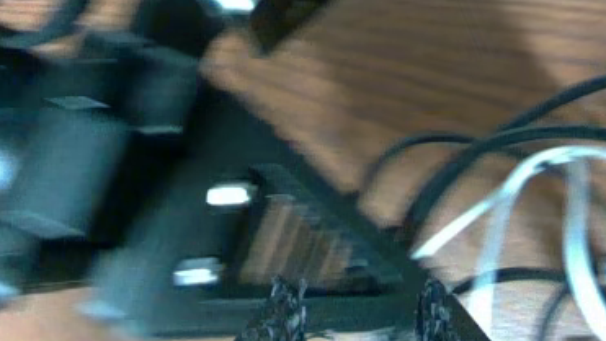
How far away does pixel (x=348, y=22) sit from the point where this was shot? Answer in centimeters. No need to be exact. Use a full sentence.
From the lens, pixel (x=348, y=22) is about 30 centimeters away.
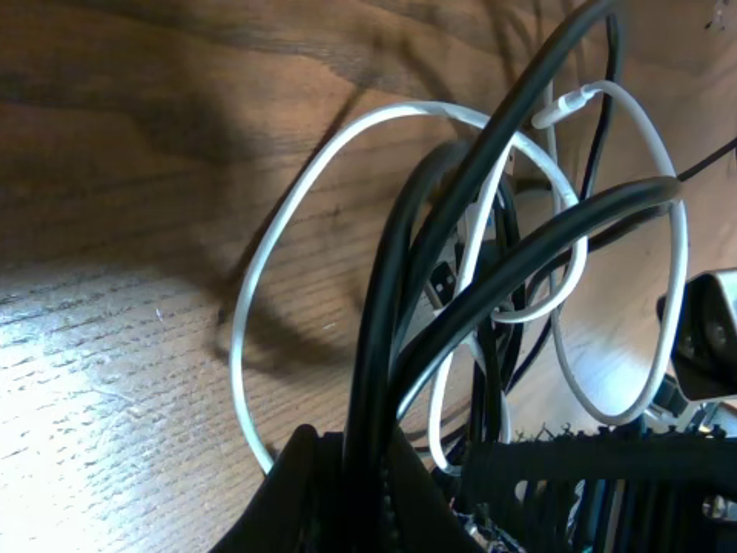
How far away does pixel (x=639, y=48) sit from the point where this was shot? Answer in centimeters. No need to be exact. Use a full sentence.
From the lens, pixel (x=639, y=48) is about 23 centimeters away.
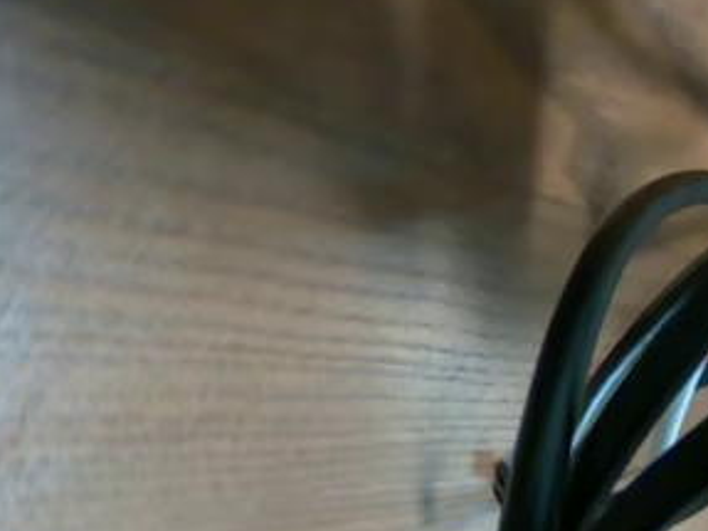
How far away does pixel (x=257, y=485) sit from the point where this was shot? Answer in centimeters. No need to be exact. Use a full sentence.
From the lens, pixel (x=257, y=485) is about 13 centimeters away.
